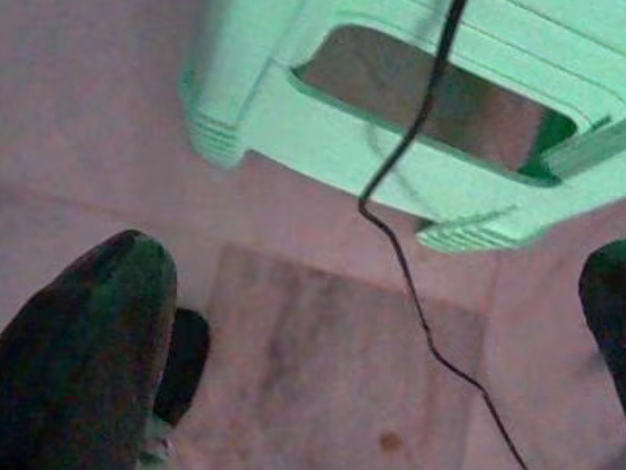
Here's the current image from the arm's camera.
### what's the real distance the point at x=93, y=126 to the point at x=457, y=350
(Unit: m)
0.445

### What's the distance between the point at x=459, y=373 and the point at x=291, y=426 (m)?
0.184

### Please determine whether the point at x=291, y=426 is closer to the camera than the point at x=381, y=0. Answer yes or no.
no

